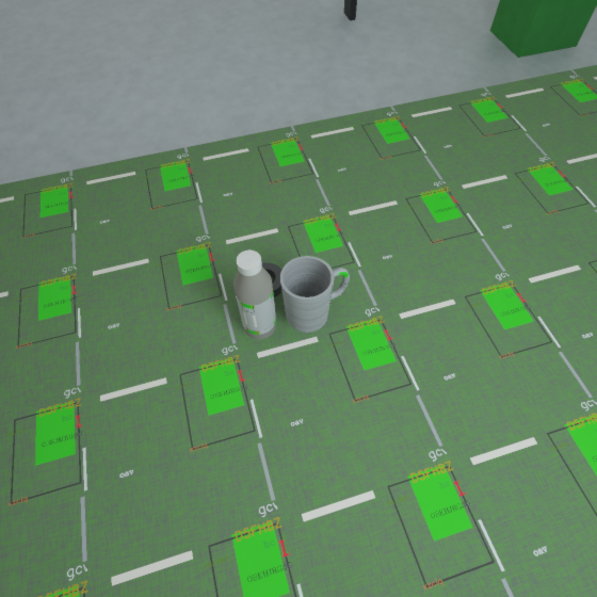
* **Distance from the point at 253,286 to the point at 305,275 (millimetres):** 116 millimetres
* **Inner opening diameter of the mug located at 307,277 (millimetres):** 65 millimetres
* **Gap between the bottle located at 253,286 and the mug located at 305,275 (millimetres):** 12 millimetres
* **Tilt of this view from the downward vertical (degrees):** 33°
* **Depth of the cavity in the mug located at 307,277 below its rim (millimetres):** 94 millimetres
